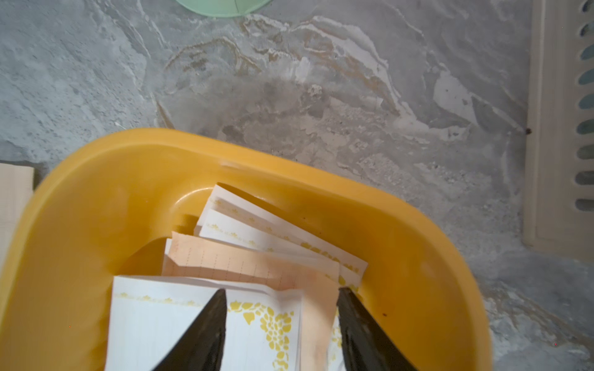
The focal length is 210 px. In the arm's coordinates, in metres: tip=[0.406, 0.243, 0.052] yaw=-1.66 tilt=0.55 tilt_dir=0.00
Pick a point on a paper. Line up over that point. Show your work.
Paper: pixel (243, 266)
Going straight down, the gripper lands at: (288, 284)
Error right in the picture ≈ -0.025 m
Error up in the picture ≈ 0.008 m
Picture right, in the arm's axes = (cos(yaw), sin(yaw)) = (cos(-1.66), sin(-1.66)) = (-0.089, -0.996)
Picture up, in the arm's axes = (-sin(yaw), cos(yaw)) = (0.996, -0.089)
Move = error right × picture right + error up × picture up = -0.025 × (-0.089, -0.996) + 0.008 × (0.996, -0.089) = (0.010, 0.024) m
Target = tip + move = (0.406, 0.243) + (0.010, 0.024) = (0.416, 0.267) m
Length of the move = √(0.010² + 0.024²) = 0.026 m
Lined up before moving (within 0.02 m)? 0.026 ≥ 0.02, so no
